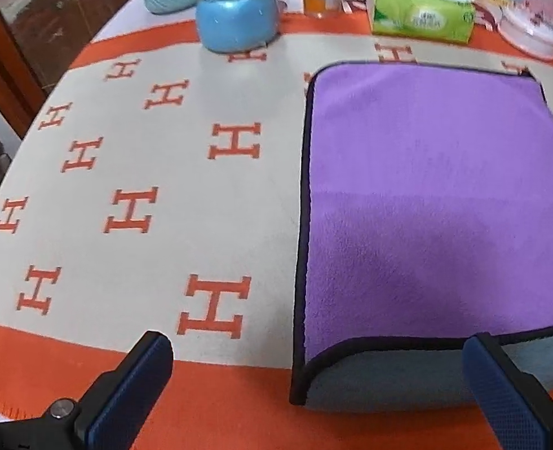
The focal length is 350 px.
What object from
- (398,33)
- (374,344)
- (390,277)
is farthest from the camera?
(398,33)

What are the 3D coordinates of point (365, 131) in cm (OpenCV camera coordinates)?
(7.7, -8.4, 29.3)

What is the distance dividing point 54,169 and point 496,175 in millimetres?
446

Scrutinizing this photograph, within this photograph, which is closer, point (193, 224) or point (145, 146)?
point (193, 224)

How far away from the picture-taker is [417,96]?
1.019 ft

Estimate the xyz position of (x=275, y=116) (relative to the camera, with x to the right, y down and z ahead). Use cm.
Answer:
(-0.2, -10.3, 32.0)

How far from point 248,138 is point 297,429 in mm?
240

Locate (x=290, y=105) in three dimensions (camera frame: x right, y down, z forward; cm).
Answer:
(1.2, -11.7, 32.6)

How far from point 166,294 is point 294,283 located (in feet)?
0.312

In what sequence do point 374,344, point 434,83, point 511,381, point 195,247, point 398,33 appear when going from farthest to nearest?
point 398,33, point 434,83, point 195,247, point 374,344, point 511,381

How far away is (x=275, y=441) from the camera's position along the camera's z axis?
0.186 m

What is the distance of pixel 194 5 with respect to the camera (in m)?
0.477

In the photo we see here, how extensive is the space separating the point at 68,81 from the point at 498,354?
56.8cm

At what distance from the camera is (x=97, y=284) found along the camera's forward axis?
9.98 inches

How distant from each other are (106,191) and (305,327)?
220 mm

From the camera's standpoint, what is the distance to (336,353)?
0.620ft

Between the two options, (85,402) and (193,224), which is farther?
(193,224)

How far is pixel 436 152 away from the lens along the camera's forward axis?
27.5 centimetres

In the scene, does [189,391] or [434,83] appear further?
[434,83]

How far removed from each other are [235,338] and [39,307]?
0.185 meters

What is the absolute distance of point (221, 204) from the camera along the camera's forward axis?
27.6 centimetres

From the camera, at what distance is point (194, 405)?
0.664 ft

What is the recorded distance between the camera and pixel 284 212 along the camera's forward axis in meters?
0.267
